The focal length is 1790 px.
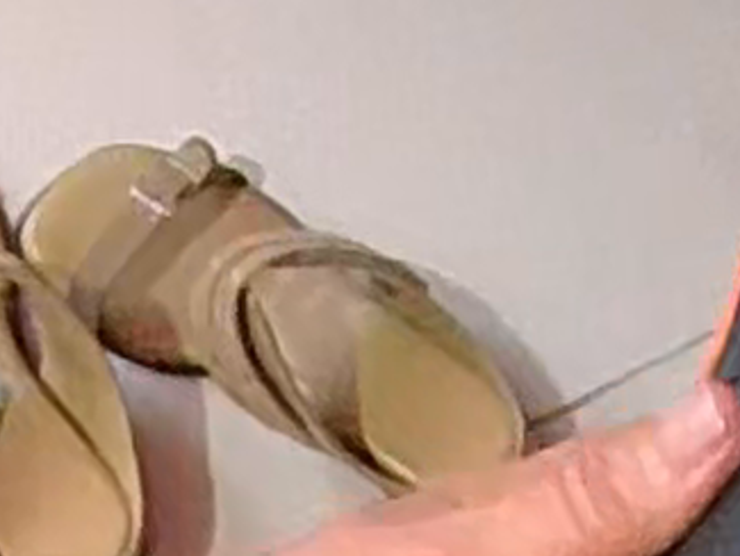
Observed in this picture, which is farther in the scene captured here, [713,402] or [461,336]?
[461,336]

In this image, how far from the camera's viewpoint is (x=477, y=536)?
296mm

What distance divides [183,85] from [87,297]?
0.29 metres

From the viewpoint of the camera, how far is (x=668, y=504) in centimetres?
28.9

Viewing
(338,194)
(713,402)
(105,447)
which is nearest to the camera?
(713,402)

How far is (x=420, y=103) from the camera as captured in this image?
1059mm

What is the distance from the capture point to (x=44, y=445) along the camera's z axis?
0.74 meters

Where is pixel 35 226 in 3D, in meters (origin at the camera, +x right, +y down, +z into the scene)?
(-0.149, -0.023, 0.795)

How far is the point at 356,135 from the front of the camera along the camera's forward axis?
41.91 inches

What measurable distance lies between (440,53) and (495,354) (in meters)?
0.35

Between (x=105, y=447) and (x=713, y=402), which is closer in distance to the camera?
(x=713, y=402)

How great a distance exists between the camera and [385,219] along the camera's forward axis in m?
1.07

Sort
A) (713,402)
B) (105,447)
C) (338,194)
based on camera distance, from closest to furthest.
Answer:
(713,402) → (105,447) → (338,194)

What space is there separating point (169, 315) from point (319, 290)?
0.222ft

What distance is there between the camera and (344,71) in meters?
1.06

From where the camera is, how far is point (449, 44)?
1054 millimetres

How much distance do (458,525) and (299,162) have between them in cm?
78.3

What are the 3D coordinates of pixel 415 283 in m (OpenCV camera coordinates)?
(0.019, 0.002, 0.748)

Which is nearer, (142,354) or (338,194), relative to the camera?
(142,354)

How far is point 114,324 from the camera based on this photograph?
78.6 cm

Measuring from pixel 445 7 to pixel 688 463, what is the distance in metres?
0.78

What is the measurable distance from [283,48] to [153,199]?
0.976 ft

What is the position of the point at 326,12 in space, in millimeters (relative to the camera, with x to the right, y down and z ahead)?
(-26, -157, 1051)
